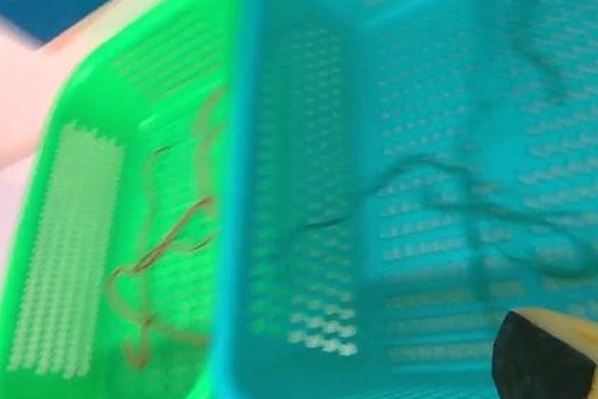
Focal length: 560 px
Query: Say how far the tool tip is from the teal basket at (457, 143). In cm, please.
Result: 30.4
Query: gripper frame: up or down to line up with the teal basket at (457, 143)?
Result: down
